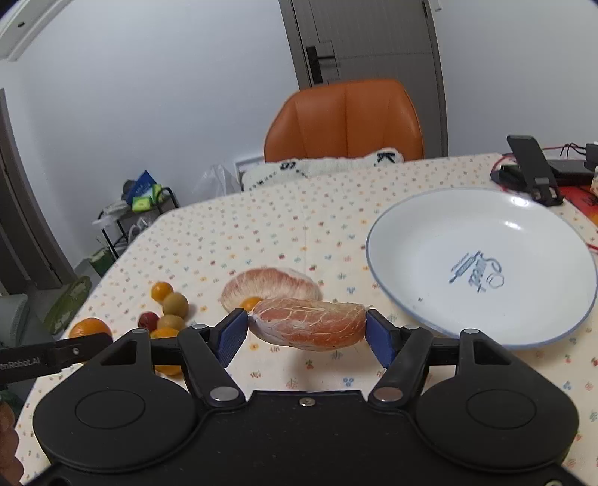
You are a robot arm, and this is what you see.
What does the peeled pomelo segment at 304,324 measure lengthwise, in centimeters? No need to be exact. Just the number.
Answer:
6
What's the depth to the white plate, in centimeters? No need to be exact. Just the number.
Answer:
21
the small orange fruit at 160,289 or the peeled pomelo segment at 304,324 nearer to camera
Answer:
peeled pomelo segment
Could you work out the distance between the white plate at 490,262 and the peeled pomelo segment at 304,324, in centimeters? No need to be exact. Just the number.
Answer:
19
